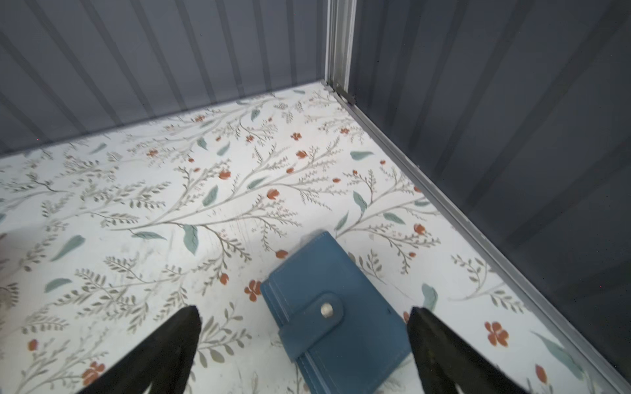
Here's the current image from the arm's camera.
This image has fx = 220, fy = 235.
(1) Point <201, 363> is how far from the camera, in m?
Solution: 0.171 metres.
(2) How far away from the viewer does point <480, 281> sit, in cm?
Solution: 20.3 centimetres.
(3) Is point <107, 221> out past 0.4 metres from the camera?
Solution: No.
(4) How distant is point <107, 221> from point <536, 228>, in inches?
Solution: 18.0 inches.
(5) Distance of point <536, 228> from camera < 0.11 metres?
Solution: No.
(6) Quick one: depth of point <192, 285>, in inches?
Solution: 8.2 inches.
